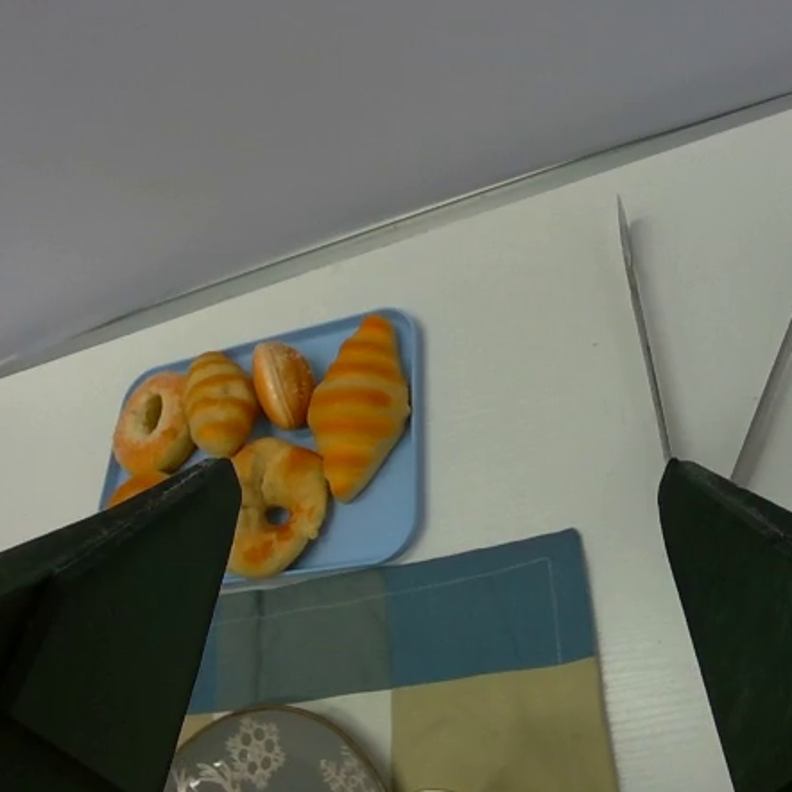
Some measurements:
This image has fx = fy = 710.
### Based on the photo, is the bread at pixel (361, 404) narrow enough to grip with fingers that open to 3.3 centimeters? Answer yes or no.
No

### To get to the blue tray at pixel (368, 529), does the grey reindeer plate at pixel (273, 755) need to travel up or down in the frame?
Up

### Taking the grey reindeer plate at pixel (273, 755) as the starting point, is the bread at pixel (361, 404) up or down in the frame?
Up

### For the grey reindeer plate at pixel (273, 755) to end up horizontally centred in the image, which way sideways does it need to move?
Right

